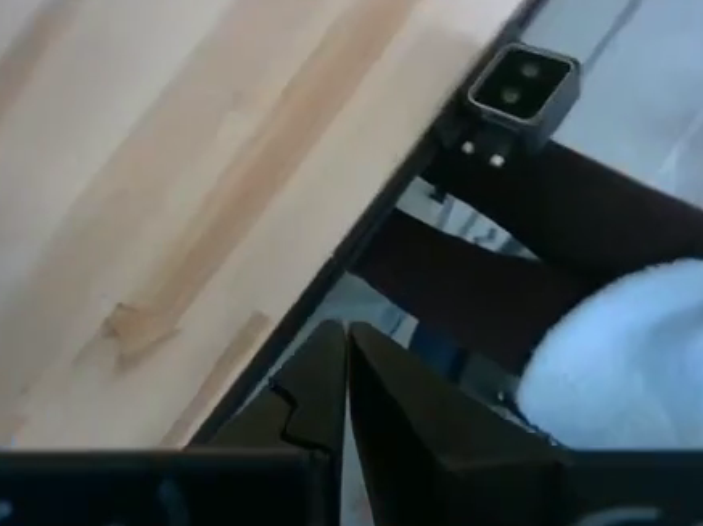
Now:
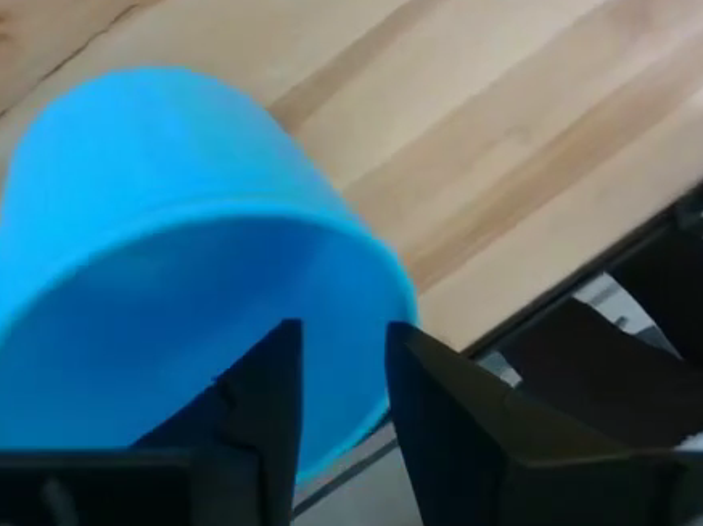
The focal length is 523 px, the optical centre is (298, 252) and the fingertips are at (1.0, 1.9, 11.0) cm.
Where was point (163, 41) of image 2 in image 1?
out of view
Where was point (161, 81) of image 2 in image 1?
out of view
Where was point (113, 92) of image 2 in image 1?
out of view
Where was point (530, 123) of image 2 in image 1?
[249, 86]
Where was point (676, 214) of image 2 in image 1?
[438, 134]
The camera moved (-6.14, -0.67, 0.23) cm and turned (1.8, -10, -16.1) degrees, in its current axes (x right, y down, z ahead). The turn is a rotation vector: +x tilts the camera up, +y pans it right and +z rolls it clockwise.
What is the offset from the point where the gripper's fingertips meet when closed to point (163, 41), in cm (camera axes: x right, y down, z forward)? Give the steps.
Match in image 1: out of view, so can't triangulate
Estimated depth ~ 15.3 cm
Right of the camera = (x - centre x) * depth / focal length = (163 - 298) * 15.3 / 523 = -3.9 cm
Down from the camera = (y - centre y) * depth / focal length = (41 - 252) * 15.3 / 523 = -6.2 cm
Offset = (right, down, depth) - fingertips = (-3.9, -6.2, 15.3) - (1.0, 1.9, 11.0) = (-4.9, -8.1, 4.3) cm
Between the fingers? no
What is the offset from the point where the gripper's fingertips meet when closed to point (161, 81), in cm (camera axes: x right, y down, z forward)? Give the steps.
Match in image 1: out of view, so can't triangulate
Estimated depth ~ 14.3 cm
Right of the camera = (x - centre x) * depth / focal length = (161 - 298) * 14.3 / 523 = -3.7 cm
Down from the camera = (y - centre y) * depth / focal length = (81 - 252) * 14.3 / 523 = -4.7 cm
Offset = (right, down, depth) - fingertips = (-3.7, -4.7, 14.3) - (1.0, 1.9, 11.0) = (-4.7, -6.6, 3.3) cm
Between the fingers? no
